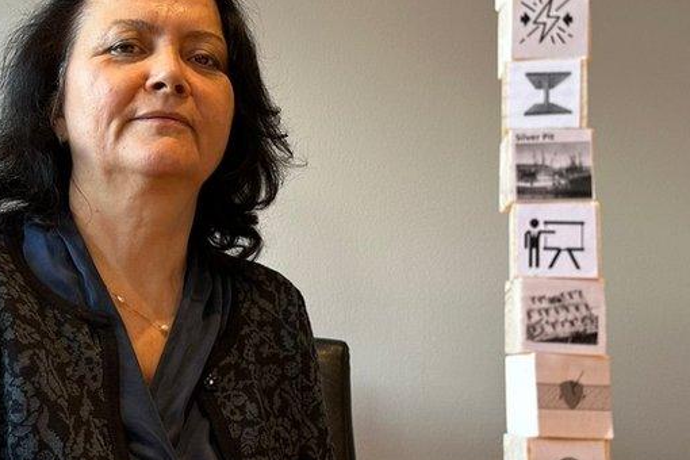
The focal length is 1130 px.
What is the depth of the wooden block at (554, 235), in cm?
66.3
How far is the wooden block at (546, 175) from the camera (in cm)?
67.3
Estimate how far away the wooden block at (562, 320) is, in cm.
65.9
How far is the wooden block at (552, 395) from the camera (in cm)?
64.8
